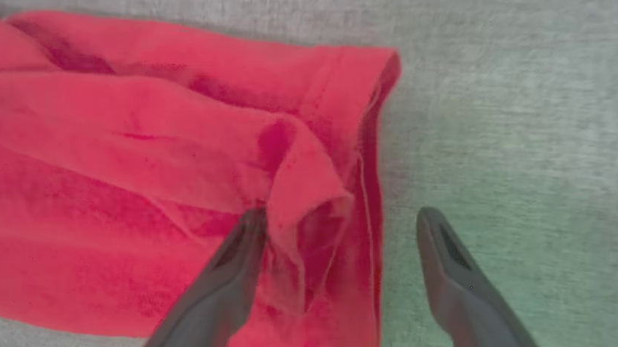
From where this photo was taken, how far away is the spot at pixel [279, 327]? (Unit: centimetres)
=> Estimated at 11.9 cm.
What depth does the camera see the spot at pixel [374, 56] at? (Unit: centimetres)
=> Looks like 9.8 cm.
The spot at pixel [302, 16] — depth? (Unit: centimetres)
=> Depth: 12.2 cm.
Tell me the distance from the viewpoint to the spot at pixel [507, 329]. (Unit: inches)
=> 2.6 in, roughly.
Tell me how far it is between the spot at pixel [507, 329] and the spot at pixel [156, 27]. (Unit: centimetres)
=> Approximately 12.9 cm.
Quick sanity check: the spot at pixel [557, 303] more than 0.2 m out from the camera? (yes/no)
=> no
